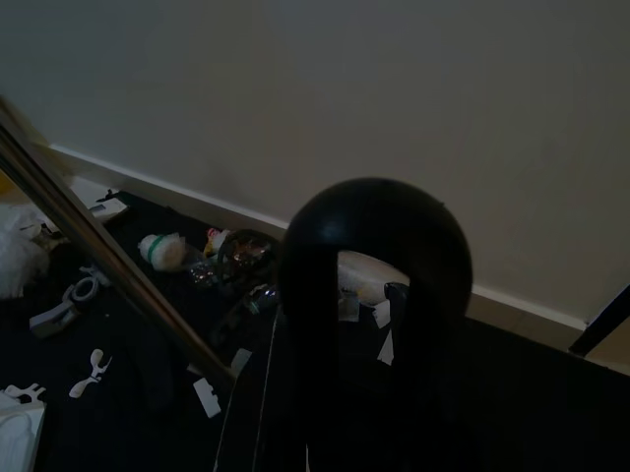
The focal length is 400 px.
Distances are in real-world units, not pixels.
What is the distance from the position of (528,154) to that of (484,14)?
0.162 m

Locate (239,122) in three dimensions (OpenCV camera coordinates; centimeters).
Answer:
(-11.2, -17.1, 63.1)

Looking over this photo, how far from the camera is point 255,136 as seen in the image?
0.635 m

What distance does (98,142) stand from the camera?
2.897ft

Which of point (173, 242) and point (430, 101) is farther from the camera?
point (173, 242)

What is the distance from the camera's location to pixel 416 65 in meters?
0.440

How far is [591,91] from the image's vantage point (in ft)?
1.247

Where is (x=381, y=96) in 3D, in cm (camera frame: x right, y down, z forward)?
(8.5, -16.3, 48.5)

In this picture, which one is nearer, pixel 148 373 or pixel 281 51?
pixel 281 51

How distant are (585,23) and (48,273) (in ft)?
3.052

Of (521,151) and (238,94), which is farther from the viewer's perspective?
(238,94)

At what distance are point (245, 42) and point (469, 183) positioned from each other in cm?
34.2

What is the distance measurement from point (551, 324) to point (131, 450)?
2.146ft

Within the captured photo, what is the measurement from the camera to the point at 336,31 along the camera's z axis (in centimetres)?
45.5

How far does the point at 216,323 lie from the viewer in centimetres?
70.9

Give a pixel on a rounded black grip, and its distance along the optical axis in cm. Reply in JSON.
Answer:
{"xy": [373, 246], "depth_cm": 4.2}

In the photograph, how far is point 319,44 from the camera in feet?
1.560

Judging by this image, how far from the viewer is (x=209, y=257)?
795 millimetres
